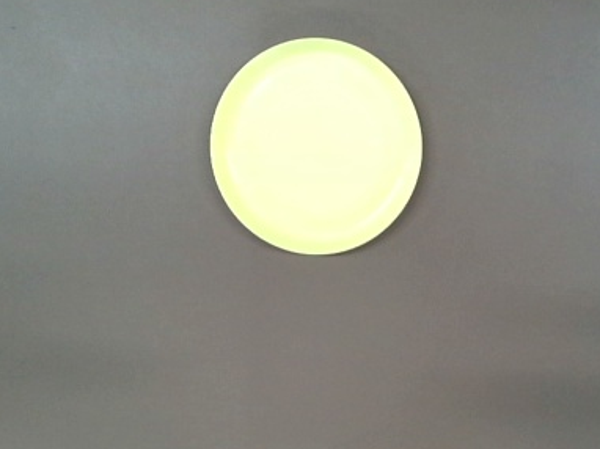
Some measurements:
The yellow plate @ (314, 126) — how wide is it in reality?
0.185 meters.

